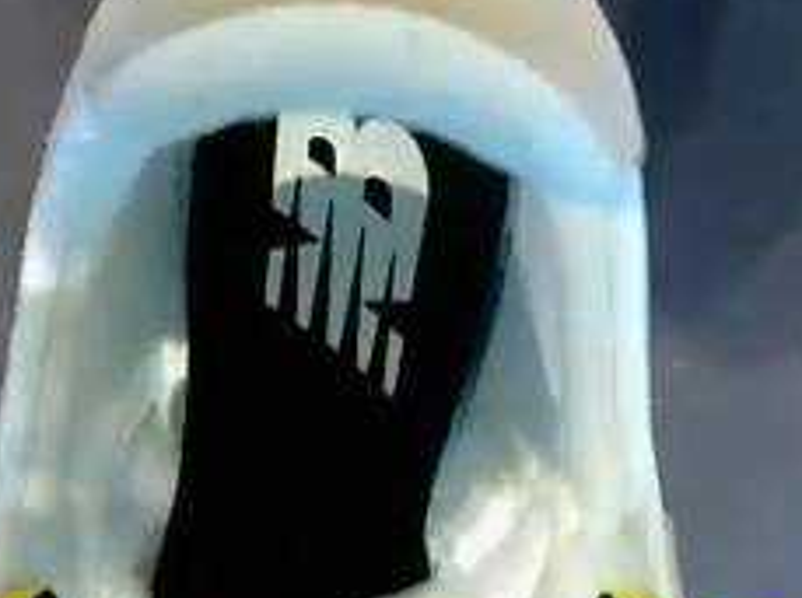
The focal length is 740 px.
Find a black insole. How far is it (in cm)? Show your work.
Location: (299, 365)
Opposite edges: (188, 371), (464, 396)
Size in pixels = √((464 − 188)² + (396 − 371)²) = 277 px
True size ≈ 5.4 cm
Depth = focal length × true size ÷ size in pixels = 740 × 5.4 ÷ 277 = 14.4 cm
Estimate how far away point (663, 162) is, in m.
0.173
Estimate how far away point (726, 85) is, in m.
0.164
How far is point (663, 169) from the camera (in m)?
0.173
